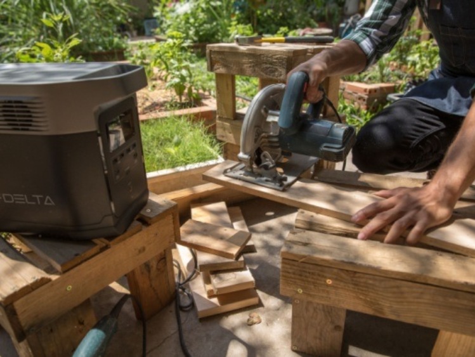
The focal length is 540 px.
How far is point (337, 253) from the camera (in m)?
0.956
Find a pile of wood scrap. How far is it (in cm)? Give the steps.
Pixel: (217, 259)
Edge pixels: (208, 204), (225, 312)
Size in the image = sqrt((225 - 208)^2 + (312 - 204)^2) = 109 px
True size ≈ 25.1 cm
Depth = focal length * true size / size in the image = 540 * 25.1 / 109 = 124.3 cm
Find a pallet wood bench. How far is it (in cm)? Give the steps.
Pixel: (259, 68)
Edge pixels: (216, 101), (330, 44)
Size in the image = sqrt((330 - 216)^2 + (101 - 44)^2) = 127 px
True size ≈ 34.9 cm
Depth = focal length * true size / size in the image = 540 * 34.9 / 127 = 148.4 cm
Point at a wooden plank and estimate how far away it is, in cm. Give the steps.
Pixel: (93, 275)
Edge pixels: (19, 319), (173, 227)
Size in the image = sqrt((173 - 19)^2 + (319 - 227)^2) = 179 px
True size ≈ 32.9 cm
Depth = focal length * true size / size in the image = 540 * 32.9 / 179 = 99.3 cm
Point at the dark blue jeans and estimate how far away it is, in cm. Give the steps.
Pixel: (405, 139)
Edge pixels: (353, 154), (462, 120)
Size in the image = sqrt((462 - 353)^2 + (154 - 120)^2) = 114 px
True size ≈ 27.3 cm
Depth = focal length * true size / size in the image = 540 * 27.3 / 114 = 129.3 cm
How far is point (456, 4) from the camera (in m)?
1.213
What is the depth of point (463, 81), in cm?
126.3
